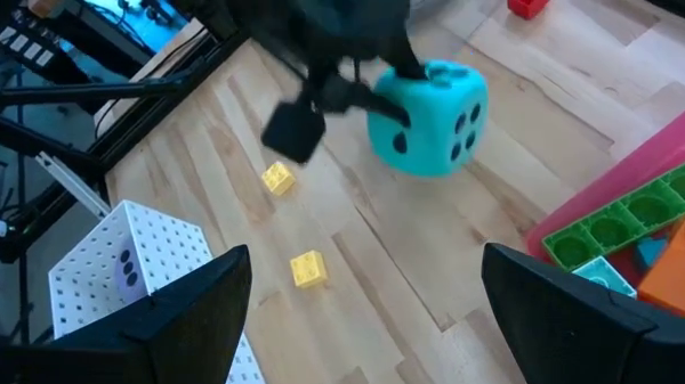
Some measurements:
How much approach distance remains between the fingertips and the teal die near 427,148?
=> Approximately 204mm.
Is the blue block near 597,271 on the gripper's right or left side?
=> Right, that's it.
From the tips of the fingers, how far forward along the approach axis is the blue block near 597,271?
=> 131mm forward.
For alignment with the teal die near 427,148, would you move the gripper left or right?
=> It's right for the teal die near 427,148.
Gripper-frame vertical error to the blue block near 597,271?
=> About 81mm down.
